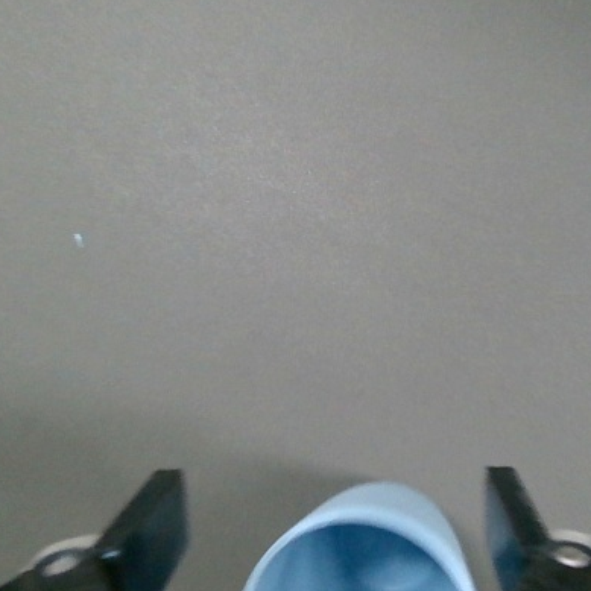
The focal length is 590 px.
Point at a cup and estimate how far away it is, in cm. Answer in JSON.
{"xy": [357, 572], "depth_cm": 28.6}
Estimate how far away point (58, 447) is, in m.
0.313
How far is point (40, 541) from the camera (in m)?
0.305
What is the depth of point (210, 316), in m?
0.318
